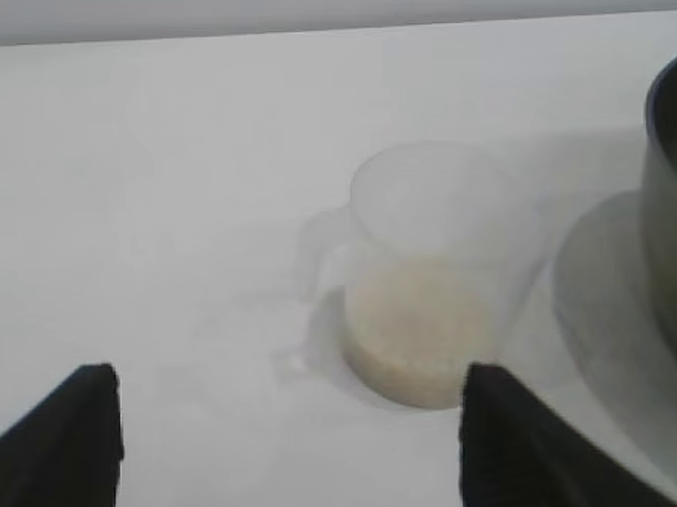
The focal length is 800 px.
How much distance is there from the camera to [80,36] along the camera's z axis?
50.9 cm

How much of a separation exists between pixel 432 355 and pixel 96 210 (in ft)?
0.58

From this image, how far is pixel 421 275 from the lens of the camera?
0.27 m

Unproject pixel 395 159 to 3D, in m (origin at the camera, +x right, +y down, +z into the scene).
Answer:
(0.021, -0.034, 0.292)

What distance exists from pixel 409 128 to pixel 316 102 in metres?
0.06

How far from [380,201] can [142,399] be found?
4.54 inches

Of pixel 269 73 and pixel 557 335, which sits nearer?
pixel 557 335

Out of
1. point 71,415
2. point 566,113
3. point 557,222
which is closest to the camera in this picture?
point 71,415

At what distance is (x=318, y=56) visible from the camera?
0.51 metres

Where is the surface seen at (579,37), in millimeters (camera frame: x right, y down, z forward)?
(167, -150, 565)

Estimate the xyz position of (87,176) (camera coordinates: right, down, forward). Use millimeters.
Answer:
(-124, -38, 387)

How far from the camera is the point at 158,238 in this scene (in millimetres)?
359

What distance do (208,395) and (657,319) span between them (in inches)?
7.58

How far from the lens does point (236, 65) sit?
48.8 cm

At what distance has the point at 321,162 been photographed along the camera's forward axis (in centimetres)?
41.7

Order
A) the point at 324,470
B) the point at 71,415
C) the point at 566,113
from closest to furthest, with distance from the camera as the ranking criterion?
the point at 71,415
the point at 324,470
the point at 566,113

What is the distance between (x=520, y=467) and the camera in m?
0.10

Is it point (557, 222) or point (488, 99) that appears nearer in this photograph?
point (557, 222)

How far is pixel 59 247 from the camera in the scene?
0.35 meters

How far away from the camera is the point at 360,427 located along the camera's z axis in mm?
292

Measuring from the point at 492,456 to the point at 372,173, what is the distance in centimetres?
19.4

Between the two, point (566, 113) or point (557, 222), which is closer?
point (557, 222)

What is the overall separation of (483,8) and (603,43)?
0.286 feet
